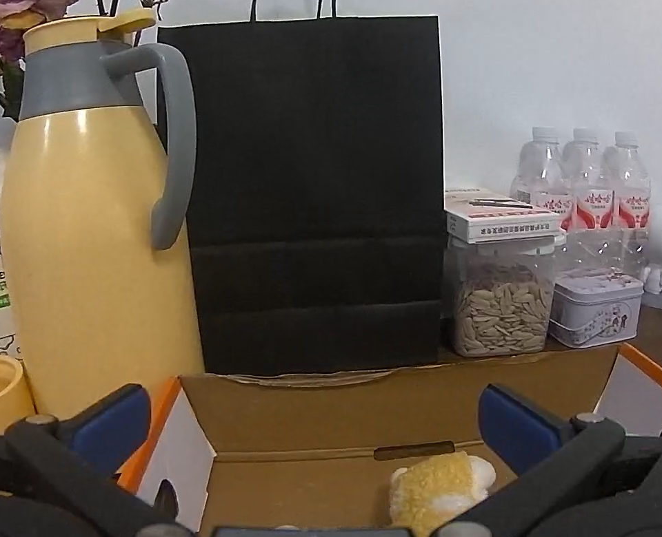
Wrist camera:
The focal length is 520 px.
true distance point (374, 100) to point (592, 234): 32 centimeters.
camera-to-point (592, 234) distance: 56 centimeters.
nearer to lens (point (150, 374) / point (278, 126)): Point (150, 374).
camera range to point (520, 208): 46 centimeters.
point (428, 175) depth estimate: 45 centimeters.
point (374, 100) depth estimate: 43 centimeters.
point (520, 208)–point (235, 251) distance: 26 centimeters.
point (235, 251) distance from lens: 45 centimeters.
